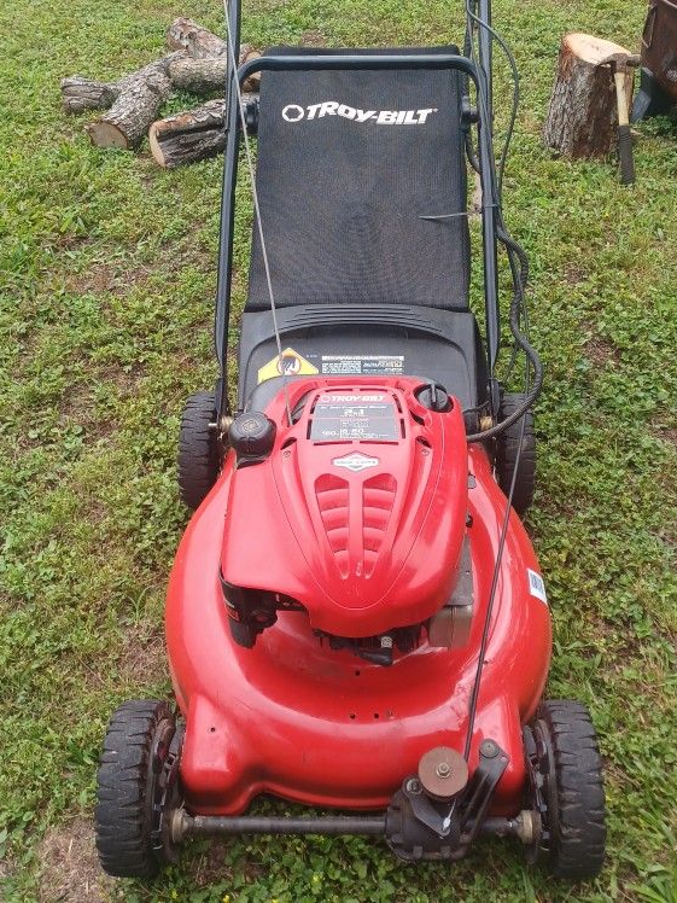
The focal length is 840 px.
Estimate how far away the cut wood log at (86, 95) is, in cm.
525.0
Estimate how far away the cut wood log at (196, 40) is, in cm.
570.3
